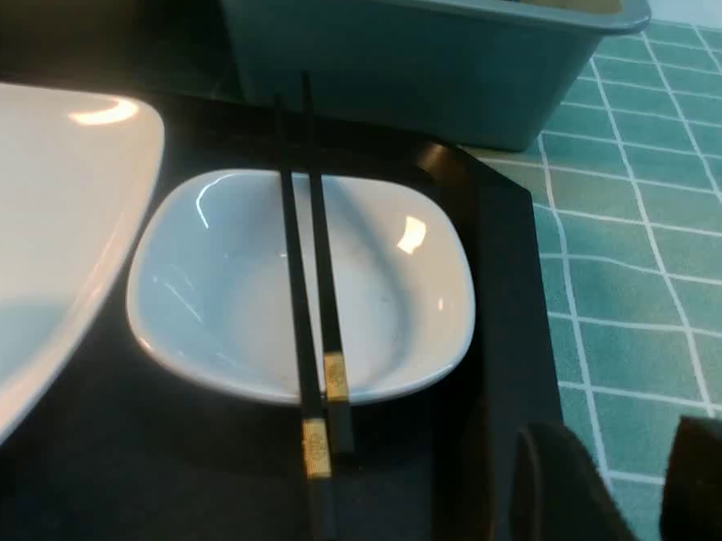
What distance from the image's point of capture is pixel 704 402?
0.951 feet

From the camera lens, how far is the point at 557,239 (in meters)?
0.360

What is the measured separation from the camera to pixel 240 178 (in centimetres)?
30.8

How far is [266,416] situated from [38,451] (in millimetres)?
74

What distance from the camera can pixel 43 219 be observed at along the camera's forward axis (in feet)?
1.002

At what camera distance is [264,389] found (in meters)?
0.225

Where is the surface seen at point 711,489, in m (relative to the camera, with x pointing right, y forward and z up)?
(0.044, 0.092, -0.027)

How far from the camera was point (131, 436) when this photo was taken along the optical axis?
0.245 meters

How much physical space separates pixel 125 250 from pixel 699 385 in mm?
233

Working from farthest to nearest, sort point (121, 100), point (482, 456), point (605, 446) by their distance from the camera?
1. point (121, 100)
2. point (605, 446)
3. point (482, 456)

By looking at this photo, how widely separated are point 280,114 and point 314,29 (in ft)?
0.164

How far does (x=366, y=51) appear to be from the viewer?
365 mm

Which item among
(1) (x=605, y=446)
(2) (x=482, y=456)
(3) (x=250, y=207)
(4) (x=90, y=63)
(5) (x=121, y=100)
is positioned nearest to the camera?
(2) (x=482, y=456)

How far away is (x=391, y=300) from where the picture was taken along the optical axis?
298 mm

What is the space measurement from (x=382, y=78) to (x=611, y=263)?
14.7cm

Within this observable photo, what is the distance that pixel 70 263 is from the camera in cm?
28.5

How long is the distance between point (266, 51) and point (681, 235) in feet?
0.753

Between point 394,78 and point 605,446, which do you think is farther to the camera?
point 394,78

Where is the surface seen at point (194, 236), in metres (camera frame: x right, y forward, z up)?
(-0.066, 0.291, 0.013)

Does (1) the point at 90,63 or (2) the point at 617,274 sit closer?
(2) the point at 617,274

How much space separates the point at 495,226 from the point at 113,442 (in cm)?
16.9

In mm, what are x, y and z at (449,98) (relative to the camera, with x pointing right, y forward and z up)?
(46, 384, 90)

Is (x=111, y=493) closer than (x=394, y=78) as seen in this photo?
Yes
